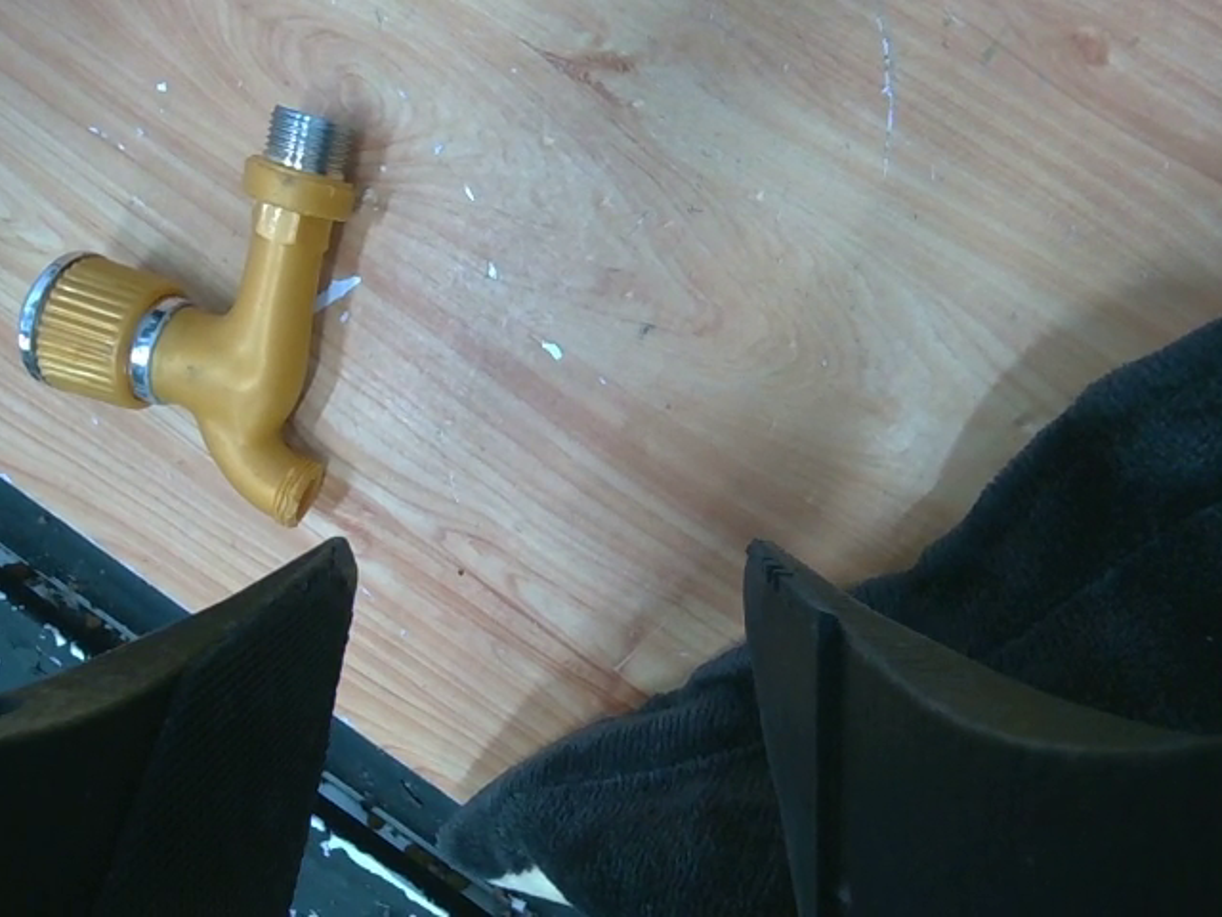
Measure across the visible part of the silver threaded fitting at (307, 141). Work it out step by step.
Actual size: about 1.9 cm
Endpoints: (269, 132), (349, 152)
Apparent size = sqrt((349 - 269)^2 + (152 - 132)^2) = 82 px
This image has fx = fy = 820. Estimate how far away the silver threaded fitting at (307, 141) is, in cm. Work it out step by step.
Depth = focal length * actual size / apparent size = 820 * 1.9 / 82 = 19.0 cm
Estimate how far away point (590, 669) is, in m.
0.237
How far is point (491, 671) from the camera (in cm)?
24.4
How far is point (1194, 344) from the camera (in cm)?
15.8
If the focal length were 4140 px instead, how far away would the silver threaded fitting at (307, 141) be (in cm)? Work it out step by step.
Depth = focal length * actual size / apparent size = 4140 * 1.9 / 82 = 95.9 cm
